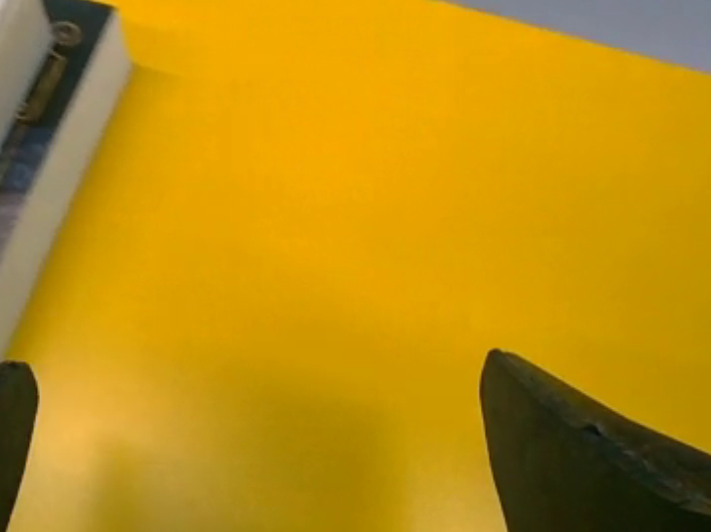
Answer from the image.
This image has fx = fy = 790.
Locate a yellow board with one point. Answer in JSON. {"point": [399, 291]}
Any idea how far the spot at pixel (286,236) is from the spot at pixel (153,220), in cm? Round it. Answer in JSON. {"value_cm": 4}
